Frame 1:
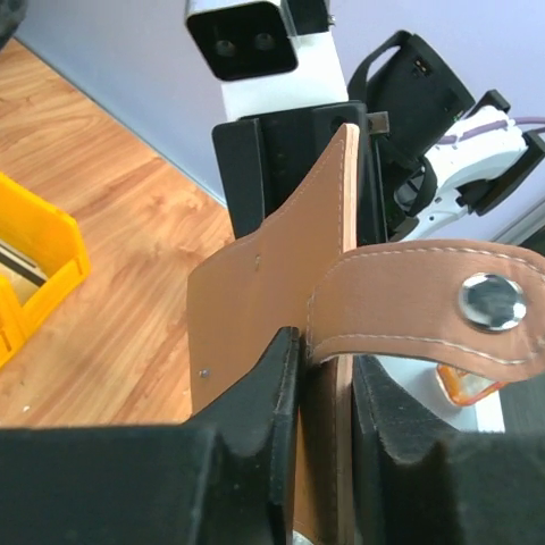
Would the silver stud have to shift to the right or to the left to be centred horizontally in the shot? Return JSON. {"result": "left"}
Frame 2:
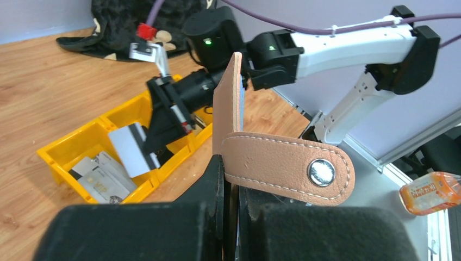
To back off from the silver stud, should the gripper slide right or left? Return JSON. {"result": "left"}
